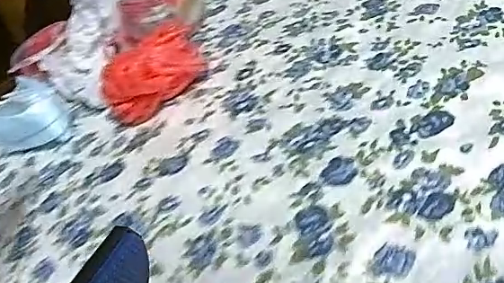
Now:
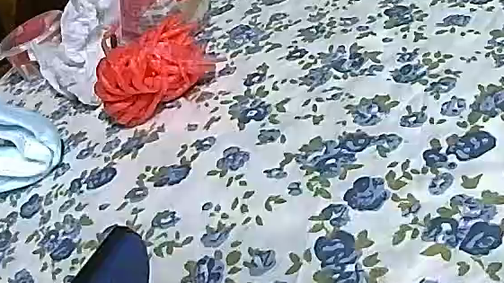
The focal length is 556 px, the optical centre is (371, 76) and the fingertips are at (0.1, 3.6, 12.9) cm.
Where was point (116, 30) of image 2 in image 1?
[118, 37]
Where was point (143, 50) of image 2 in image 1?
[142, 55]
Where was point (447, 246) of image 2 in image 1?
[406, 214]
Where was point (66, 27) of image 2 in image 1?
[71, 37]
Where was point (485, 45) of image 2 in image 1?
[450, 31]
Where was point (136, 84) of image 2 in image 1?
[138, 86]
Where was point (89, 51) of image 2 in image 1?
[94, 58]
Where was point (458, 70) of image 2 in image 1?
[425, 56]
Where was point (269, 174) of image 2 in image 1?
[257, 159]
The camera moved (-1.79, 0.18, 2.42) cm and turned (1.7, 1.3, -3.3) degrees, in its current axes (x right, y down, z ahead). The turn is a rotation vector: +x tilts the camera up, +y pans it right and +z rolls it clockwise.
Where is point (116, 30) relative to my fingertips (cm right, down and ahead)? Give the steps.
In image 1: (118, 37)
Lens distortion: too large to triangulate
Depth ≈ 27.9 cm
Right of the camera ≈ -13.9 cm
Down from the camera ≈ -2.5 cm
From the fingertips = (right, down, depth) - fingertips = (-13.9, -2.5, 27.9) - (0.1, 3.6, 12.9) = (-14.0, -6.1, 15.0) cm
Between the fingers? no
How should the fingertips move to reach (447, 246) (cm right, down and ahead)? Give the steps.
In image 1: (406, 214)
Lens distortion: small
Corrected for the turn = (406, 214) rotated by (-1.7, -1.3, 3.3) degrees = (385, 233)
Shift in x = 385 - 447 = -62 px
Pixels from centre = 385 - 371 = 14 px
Depth = (focal length * move right - pixels from centre * move ahead) / shift = (556 * (-1.79) - 14 * 2.42) / (-62) = (-995.24 - 33.88) / (-62) = -1029.12 / (-62) = 16.6 cm
Right of the camera ≈ 2.4 cm
Down from the camera ≈ 5.3 cm
From the fingertips = (right, down, depth) - fingertips = (2.4, 5.3, 16.6) - (0.1, 3.6, 12.9) = (2.3, 1.7, 3.7) cm
Between the fingers? no
